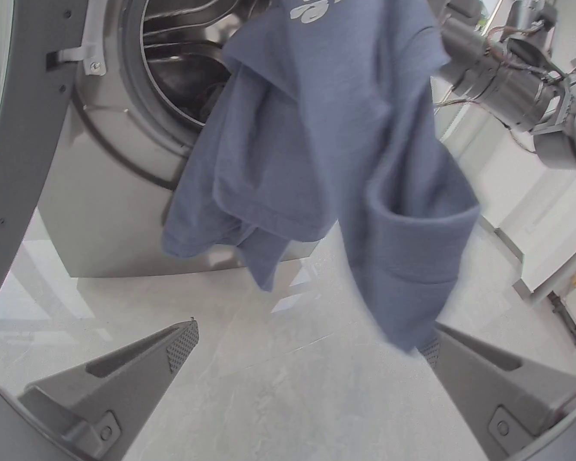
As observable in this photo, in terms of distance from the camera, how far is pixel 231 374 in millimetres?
377

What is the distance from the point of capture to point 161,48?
0.34 meters

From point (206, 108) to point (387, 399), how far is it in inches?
27.73

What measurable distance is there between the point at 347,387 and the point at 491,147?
7.649 feet

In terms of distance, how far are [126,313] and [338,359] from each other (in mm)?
456

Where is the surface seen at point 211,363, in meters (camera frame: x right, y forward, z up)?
(-0.144, 0.377, -0.250)

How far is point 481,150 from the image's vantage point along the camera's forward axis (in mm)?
1584

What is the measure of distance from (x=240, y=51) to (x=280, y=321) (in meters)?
0.49

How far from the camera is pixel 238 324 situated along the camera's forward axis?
0.45m

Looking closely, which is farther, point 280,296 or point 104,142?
point 280,296

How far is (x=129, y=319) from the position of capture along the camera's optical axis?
365mm

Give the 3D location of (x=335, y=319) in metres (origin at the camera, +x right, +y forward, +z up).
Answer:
(0.120, 0.548, -0.229)

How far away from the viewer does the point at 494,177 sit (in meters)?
1.56

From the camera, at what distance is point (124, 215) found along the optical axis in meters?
0.30

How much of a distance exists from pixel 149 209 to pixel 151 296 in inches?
8.12

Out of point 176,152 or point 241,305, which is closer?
point 176,152

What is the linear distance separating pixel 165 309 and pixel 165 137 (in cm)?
33.3

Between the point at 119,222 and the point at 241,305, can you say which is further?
the point at 241,305

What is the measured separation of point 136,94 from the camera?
7.63 inches

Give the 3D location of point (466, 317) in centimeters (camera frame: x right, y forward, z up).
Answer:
(72.6, 73.5, -37.9)

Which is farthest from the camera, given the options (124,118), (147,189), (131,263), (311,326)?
(311,326)

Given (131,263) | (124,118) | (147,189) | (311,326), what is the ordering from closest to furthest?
(124,118), (147,189), (131,263), (311,326)

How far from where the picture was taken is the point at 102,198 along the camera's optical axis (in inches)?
10.34
